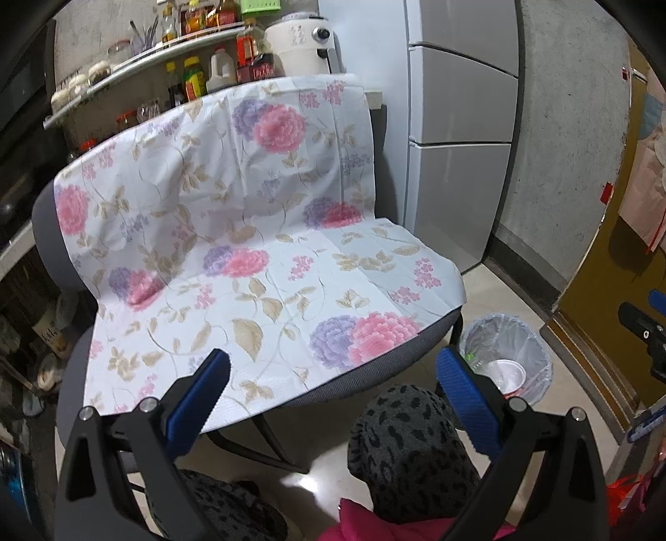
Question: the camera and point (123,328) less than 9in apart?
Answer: No.

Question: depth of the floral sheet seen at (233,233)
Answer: 20.9in.

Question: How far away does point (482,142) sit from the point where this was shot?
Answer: 24.6in.

